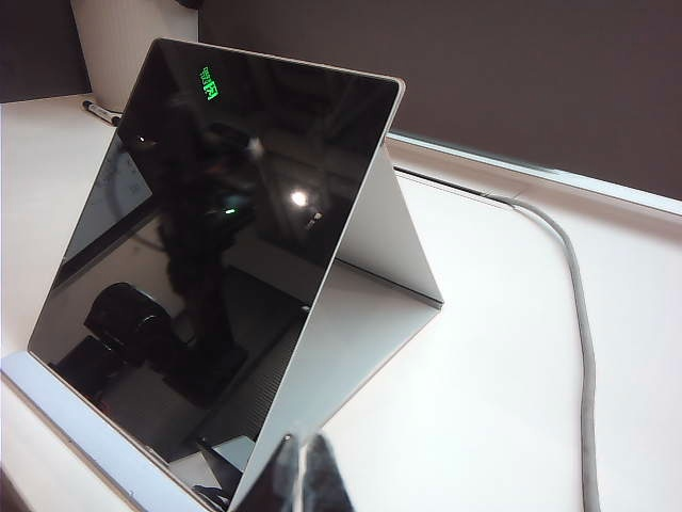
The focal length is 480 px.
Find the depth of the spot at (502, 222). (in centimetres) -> 56.7 centimetres
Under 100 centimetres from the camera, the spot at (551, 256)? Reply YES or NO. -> YES
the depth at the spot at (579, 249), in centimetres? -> 51.3 centimetres
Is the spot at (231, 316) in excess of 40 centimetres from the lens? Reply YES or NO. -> NO
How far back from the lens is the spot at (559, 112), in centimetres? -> 67.2 centimetres
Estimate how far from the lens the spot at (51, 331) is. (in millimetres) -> 328 millimetres
